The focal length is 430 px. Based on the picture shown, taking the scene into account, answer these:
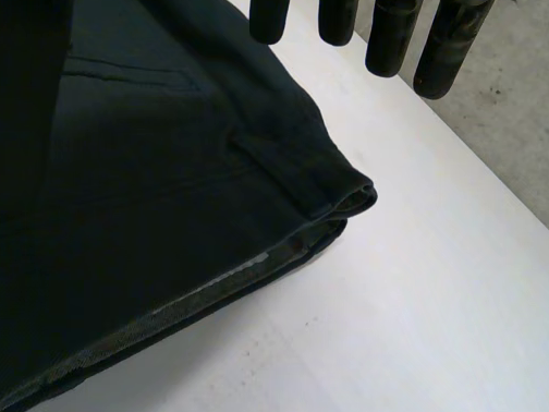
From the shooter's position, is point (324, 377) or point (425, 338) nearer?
point (324, 377)

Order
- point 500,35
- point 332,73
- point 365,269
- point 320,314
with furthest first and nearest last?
1. point 500,35
2. point 332,73
3. point 365,269
4. point 320,314

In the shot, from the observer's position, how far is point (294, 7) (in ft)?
1.877

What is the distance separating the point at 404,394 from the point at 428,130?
417mm

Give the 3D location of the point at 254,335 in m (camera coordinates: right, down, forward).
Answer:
(-0.008, 0.054, 0.180)

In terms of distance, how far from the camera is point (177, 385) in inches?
5.85

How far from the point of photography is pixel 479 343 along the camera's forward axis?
11.10 inches

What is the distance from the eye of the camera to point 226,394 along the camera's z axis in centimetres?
15.7

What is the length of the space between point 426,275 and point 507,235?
0.750 ft

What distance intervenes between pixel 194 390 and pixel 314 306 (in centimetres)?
7.8

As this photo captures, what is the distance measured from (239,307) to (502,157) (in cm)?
56.1

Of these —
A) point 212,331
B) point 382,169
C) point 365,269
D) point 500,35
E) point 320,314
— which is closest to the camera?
point 212,331

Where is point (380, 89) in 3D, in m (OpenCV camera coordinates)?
(0.135, -0.148, 0.547)

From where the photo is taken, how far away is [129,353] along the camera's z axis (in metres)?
0.145

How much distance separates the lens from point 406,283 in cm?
27.3

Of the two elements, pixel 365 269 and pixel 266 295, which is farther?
pixel 365 269

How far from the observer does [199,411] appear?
0.484ft

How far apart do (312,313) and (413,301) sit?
0.088m

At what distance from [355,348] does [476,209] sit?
12.21 inches

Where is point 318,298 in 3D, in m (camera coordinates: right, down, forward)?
(0.022, 0.046, 0.217)

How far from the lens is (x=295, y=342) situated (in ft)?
0.626

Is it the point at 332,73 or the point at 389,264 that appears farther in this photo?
the point at 332,73

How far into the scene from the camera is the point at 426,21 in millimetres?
621
